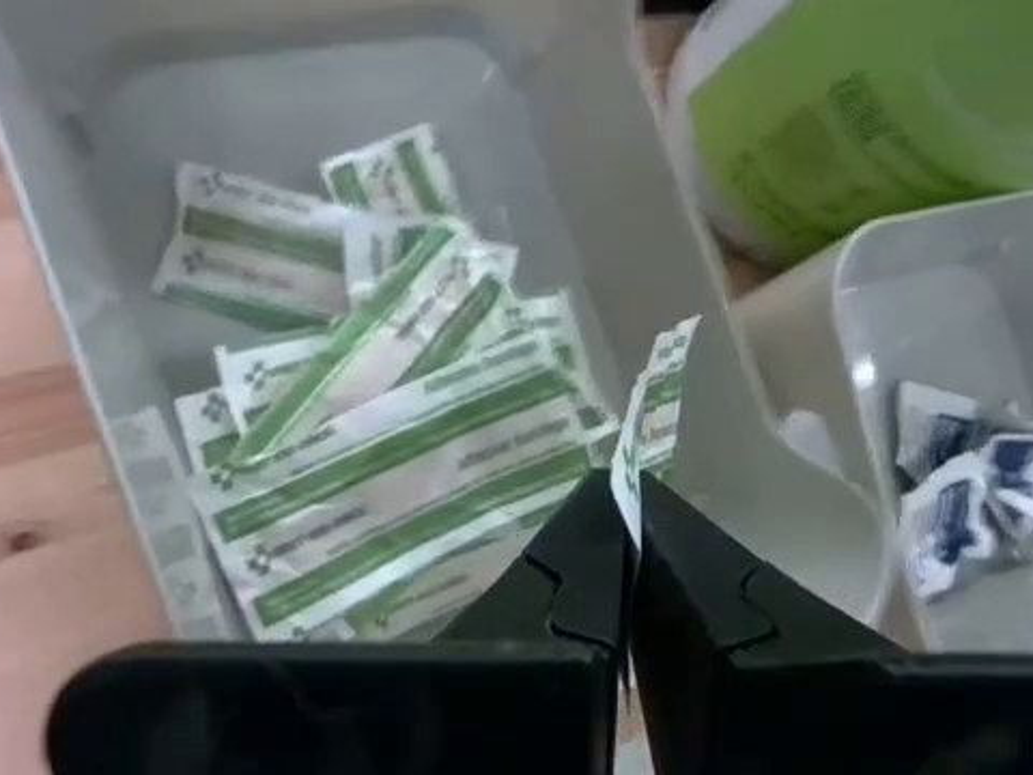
Query: How far are the thin green strip at [562, 466] and the narrow green-white packet at [252, 265] from each other? Measure in centimetres.
Result: 9.4 centimeters.
Query: Find the distance between the narrow green-white packet at [252, 265] and the camera. Measure in centimetres.
Result: 17.7 centimeters.
Query: Say the depth of the thin green strip at [562, 466]. Measure in centimetres.
Result: 18.2 centimeters.
Query: How broad is the narrow green-white packet at [252, 265]? Measure in centimetres.
Result: 4.2 centimeters.
